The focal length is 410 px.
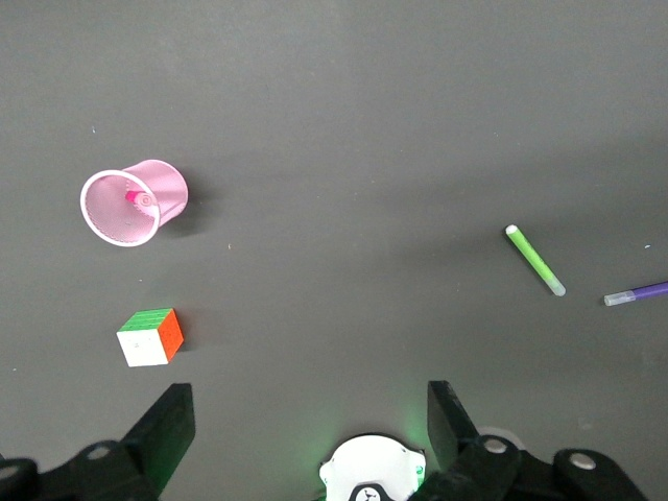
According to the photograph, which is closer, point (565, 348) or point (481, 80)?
point (481, 80)

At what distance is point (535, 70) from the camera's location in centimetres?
47.1

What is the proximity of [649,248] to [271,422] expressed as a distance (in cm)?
63.2

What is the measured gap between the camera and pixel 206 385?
2.192 feet

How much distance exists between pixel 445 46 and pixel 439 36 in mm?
13

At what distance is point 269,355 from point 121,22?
0.485 m

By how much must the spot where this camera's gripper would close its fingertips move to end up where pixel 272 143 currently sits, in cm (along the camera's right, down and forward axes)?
(-7.2, -20.4, 35.1)

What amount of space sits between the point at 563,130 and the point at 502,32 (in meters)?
0.140

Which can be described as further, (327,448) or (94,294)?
(327,448)

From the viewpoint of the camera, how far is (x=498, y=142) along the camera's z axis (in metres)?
0.504

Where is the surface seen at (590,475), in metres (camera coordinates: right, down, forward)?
(0.057, 0.050, 0.091)

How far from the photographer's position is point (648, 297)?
1.890ft

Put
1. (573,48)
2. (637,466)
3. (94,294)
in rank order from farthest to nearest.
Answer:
(637,466) → (94,294) → (573,48)

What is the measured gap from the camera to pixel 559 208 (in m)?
0.533

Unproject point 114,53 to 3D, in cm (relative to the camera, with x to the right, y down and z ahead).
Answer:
(-26.7, -24.1, 48.0)

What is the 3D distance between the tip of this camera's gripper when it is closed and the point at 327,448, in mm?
614

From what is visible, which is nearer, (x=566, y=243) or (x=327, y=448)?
(x=566, y=243)

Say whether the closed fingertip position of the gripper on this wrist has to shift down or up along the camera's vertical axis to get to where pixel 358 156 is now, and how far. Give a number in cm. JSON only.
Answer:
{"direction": "up", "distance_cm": 18.9}

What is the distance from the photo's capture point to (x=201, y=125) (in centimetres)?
50.9

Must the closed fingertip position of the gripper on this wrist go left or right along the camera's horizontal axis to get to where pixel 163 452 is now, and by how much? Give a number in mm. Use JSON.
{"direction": "left", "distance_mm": 44}

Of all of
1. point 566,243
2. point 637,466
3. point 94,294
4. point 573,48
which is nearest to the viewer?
point 573,48

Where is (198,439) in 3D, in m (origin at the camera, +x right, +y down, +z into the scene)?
(-0.246, 0.329, 0.715)

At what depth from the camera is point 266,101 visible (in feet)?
1.626

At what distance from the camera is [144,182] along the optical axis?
0.453m

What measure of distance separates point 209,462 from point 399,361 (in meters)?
0.407

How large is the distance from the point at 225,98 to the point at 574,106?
42.4 centimetres

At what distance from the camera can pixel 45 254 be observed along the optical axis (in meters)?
0.585
